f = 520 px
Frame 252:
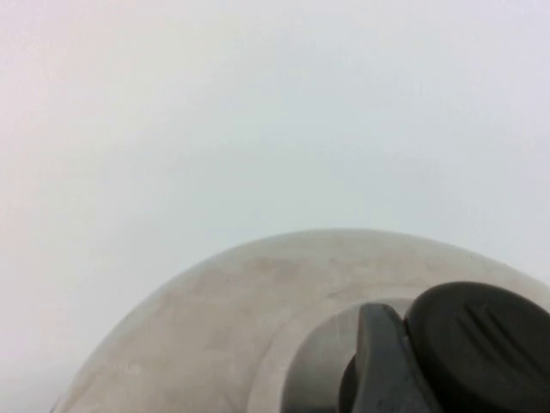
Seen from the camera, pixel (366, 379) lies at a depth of 8 centimeters.
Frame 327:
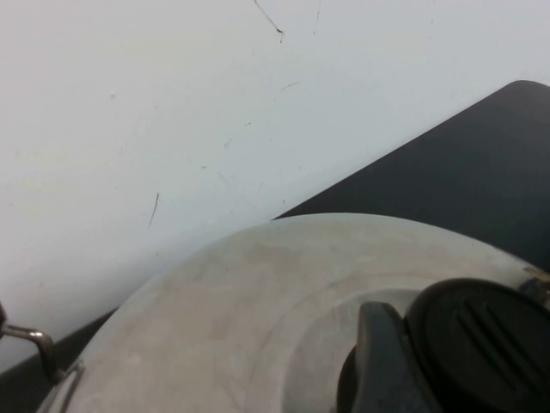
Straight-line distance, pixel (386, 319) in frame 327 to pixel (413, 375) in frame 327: 2 centimeters.
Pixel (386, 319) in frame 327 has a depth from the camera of 10 centimeters.
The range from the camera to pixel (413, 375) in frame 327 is 8 centimeters.
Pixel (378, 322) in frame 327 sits 10 centimeters from the camera.
